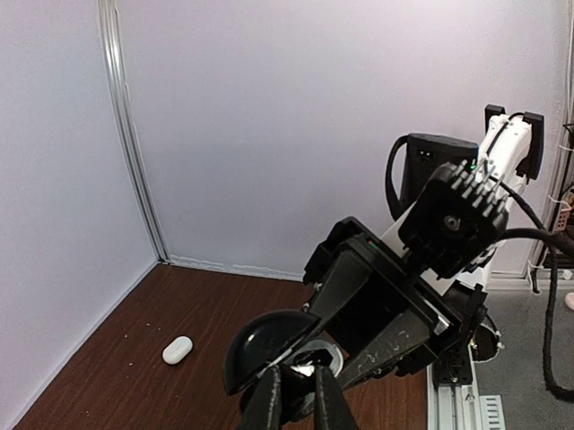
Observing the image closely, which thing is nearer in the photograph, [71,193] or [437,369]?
[437,369]

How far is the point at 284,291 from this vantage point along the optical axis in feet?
2.192

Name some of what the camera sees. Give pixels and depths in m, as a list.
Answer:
- brown wooden table (108, 394): 0.426 m

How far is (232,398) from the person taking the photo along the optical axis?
1.425 feet

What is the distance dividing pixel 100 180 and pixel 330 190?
0.556 metres

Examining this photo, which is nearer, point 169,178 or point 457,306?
point 457,306

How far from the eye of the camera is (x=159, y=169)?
2.411 feet

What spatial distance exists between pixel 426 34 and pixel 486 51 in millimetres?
119

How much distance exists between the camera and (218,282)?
0.718m

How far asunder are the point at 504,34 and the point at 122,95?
86.8 cm

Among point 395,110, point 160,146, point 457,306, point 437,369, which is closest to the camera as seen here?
point 457,306

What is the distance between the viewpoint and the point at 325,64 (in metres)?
0.518

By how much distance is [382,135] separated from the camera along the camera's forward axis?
55.3 cm

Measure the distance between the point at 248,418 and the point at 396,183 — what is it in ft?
1.908

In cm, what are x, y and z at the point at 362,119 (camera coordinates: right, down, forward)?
(13.1, -20.2, 54.9)

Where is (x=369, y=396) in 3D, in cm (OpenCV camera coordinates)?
(11.8, 27.4, 41.8)

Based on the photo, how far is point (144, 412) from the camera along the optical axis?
0.401 meters

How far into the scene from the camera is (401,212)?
0.224m
